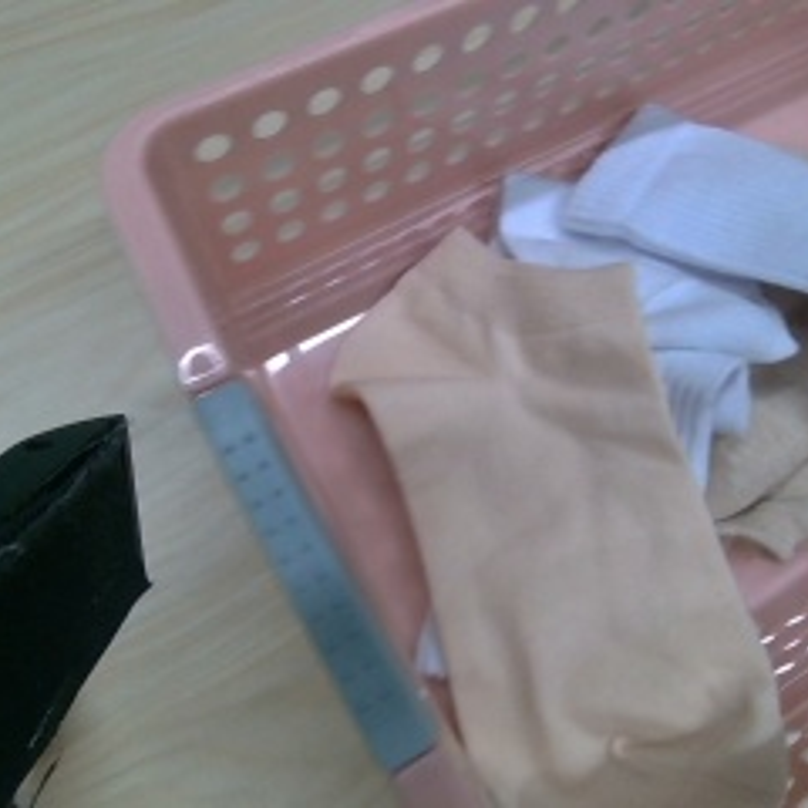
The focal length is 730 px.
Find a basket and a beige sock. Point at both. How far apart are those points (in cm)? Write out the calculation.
Basket: at (294, 176), depth ≈ 20.1 cm
Beige sock: at (614, 681), depth ≈ 19.0 cm
Gap across the image ≈ 16.0 cm
Depth gap = 20.1 − 19.0 = 1.1 cm
Distance = √(gap across the image² + depth gap²) = √(16.0² + 1.1²) = 16.0 cm
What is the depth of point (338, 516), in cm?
22.0
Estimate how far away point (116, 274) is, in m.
0.24
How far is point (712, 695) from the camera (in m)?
0.18
